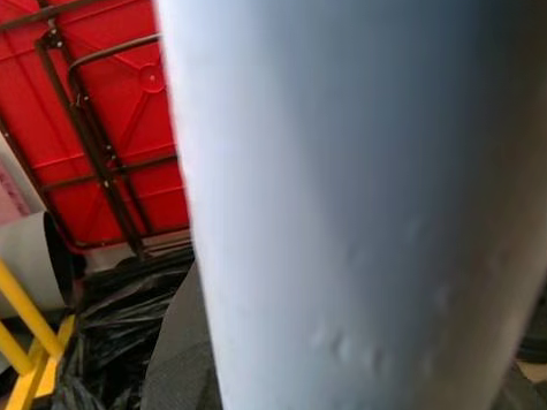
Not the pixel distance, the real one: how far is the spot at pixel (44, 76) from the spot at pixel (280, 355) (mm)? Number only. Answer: 1218
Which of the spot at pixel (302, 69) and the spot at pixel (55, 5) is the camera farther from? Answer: spot at pixel (55, 5)
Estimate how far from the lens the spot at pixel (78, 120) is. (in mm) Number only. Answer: 1073
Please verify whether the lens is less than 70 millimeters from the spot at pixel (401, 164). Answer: Yes.
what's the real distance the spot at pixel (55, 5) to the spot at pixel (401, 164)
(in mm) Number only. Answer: 1171
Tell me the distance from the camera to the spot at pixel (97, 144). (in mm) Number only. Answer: 1125
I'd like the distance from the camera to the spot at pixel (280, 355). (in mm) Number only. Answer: 53
